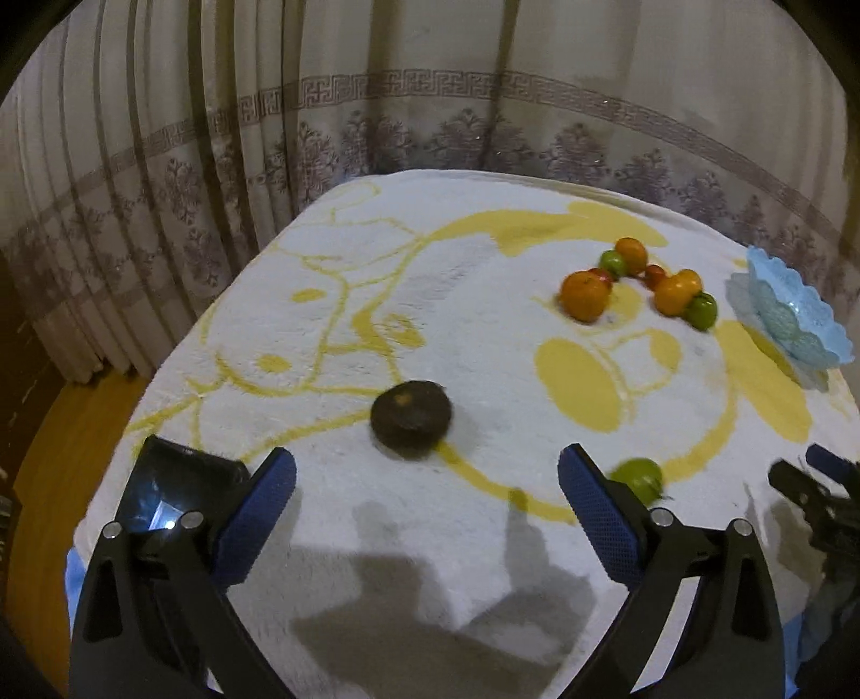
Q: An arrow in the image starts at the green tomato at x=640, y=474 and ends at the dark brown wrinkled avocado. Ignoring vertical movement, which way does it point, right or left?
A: Left.
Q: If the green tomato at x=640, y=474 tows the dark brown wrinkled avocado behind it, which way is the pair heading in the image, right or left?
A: Right.
